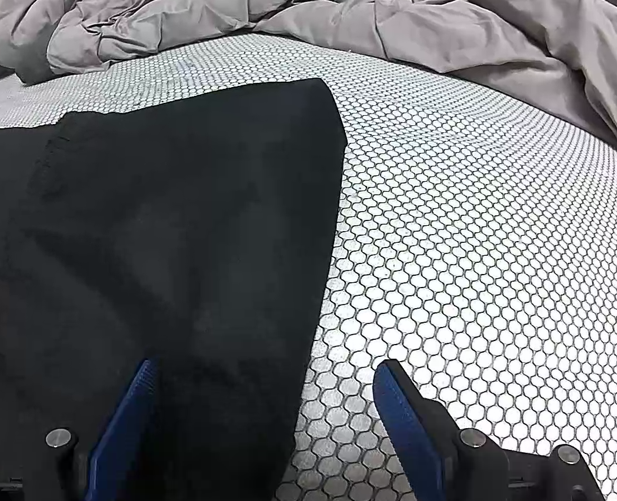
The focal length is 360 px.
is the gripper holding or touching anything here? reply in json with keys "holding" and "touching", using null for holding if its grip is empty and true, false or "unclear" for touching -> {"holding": null, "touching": "unclear"}
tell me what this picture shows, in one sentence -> a gripper with two blue-padded fingers is open over a white surface with a dark honeycomb pattern, with a black cloth lying on the left and rumpled grey fabric along the top.
Distance of pixel (60, 466) from the lens, in inches? Leave out the unit. -> 2.1
How do pixel (524, 232) and pixel (376, 113) compare, which is closer to the camera? -> pixel (524, 232)
Please report the distance between the lens and the honeycomb-patterned mattress cover at pixel (513, 251). Answer in inches. Leave out the unit. -> 8.2
